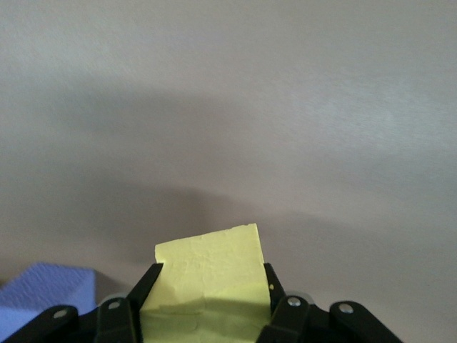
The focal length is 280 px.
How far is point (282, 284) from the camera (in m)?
0.258
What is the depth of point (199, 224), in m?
0.249
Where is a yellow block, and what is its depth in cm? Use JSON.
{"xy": [208, 296], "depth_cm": 12.1}
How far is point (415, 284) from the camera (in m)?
0.251
